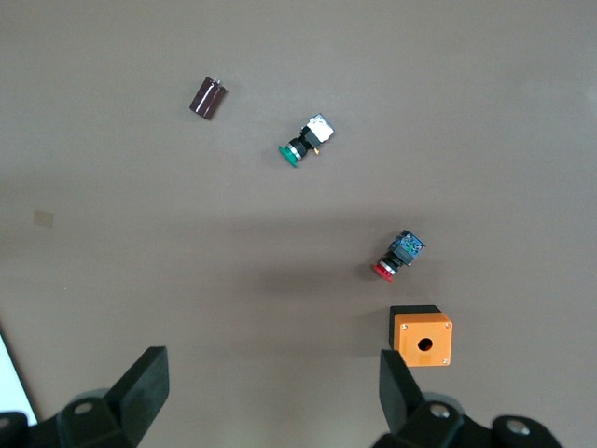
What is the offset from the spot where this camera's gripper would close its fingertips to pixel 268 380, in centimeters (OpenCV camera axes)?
(-4.5, 20.3, 44.6)

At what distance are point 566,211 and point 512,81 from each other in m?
0.218

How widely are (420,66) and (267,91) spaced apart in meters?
0.222

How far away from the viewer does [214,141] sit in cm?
53.3

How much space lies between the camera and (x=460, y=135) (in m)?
0.533

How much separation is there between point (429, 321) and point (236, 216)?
1.082 feet

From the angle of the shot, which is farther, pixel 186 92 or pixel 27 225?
pixel 27 225

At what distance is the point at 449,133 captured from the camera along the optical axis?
53.2cm

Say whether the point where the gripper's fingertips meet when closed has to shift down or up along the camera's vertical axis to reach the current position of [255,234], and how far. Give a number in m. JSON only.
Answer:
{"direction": "up", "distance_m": 0.045}

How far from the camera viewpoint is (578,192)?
1.803ft

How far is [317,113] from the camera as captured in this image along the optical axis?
0.526m

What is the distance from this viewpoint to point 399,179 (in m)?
0.545

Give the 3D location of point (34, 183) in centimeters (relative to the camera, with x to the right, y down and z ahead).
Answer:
(-40.5, -6.4, 54.4)

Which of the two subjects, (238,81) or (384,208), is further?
(384,208)

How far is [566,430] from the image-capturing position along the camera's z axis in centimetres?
62.8

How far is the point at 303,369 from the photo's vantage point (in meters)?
0.606

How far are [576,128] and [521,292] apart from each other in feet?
0.863

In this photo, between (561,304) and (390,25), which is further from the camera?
(561,304)

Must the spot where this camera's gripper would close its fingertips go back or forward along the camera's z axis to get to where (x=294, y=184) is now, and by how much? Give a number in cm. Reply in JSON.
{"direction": "forward", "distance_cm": 38.2}

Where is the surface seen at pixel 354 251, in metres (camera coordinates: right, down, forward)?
(0.085, 0.041, 0.567)

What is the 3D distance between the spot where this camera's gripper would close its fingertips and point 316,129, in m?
0.393

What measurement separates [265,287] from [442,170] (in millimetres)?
328

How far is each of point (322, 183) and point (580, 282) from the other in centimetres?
44.9

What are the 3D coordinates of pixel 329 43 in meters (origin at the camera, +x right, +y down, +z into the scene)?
(0.041, -0.257, 0.507)

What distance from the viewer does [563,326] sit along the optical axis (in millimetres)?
591
